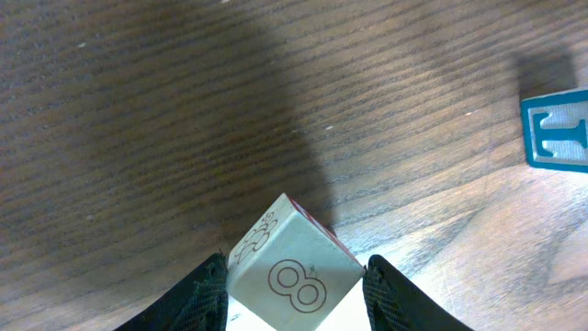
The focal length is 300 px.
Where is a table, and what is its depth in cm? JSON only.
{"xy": [139, 110], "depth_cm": 10.4}
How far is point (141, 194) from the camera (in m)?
0.11
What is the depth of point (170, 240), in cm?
10.9
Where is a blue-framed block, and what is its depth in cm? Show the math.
Location: (556, 130)
Opposite edges: (554, 93), (554, 169)
Apparent size = 169 − 93 = 76 px
Actual size ≈ 3.0 cm
Distance = focal length × actual size ÷ apparent size = 300 × 3.0 ÷ 76 = 11.8 cm
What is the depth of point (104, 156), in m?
0.10
